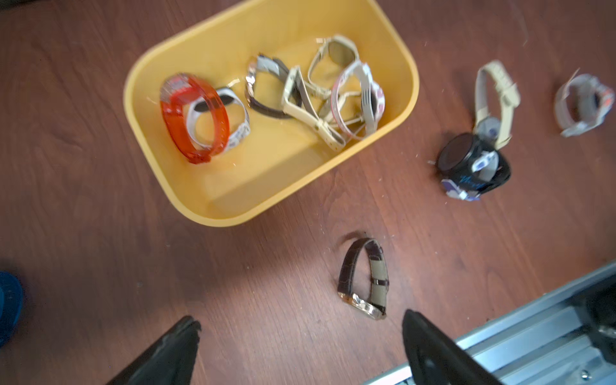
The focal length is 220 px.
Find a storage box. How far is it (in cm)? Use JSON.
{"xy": [221, 191], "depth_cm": 23.7}
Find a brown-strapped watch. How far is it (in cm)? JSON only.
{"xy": [381, 281], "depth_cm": 22.4}
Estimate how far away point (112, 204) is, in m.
0.23
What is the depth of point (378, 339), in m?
0.23
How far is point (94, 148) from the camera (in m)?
0.24
